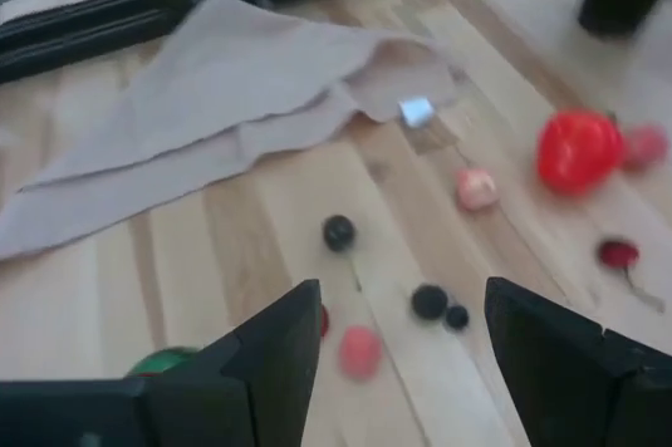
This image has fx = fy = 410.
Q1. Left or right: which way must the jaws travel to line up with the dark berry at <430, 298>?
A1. Right

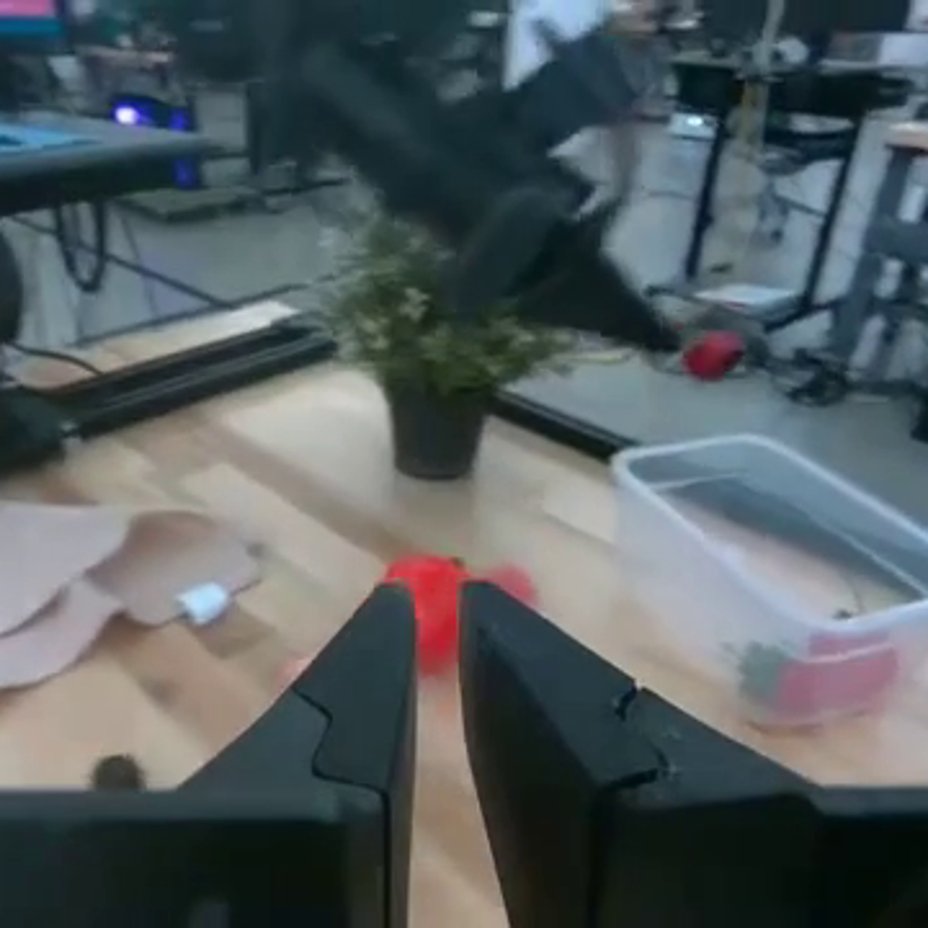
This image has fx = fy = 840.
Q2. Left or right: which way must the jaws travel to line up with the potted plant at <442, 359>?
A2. Right

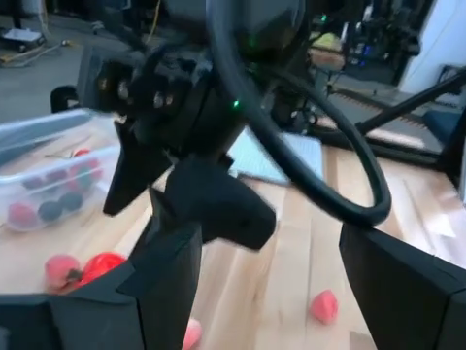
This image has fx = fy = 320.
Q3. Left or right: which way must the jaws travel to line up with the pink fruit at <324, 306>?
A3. Right

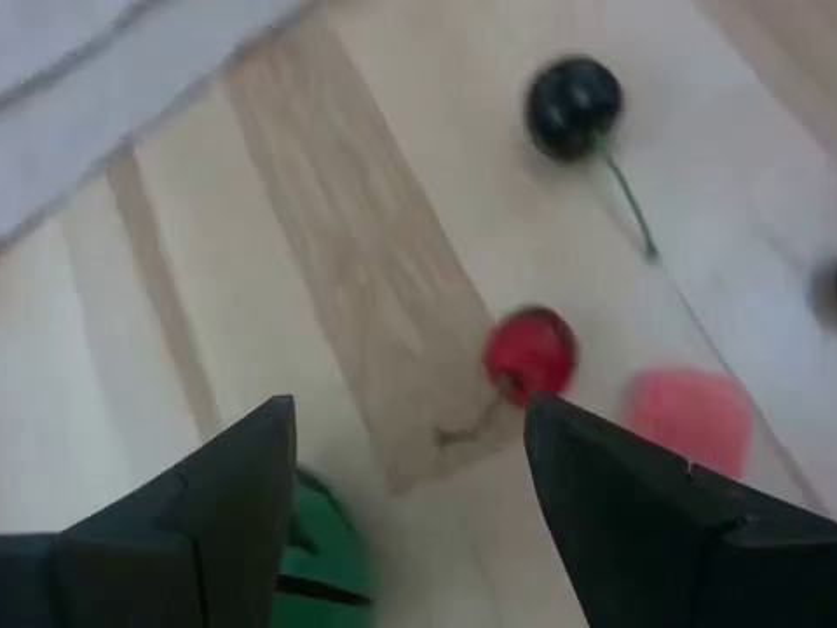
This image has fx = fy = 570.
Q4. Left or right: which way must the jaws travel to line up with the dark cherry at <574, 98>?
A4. Right

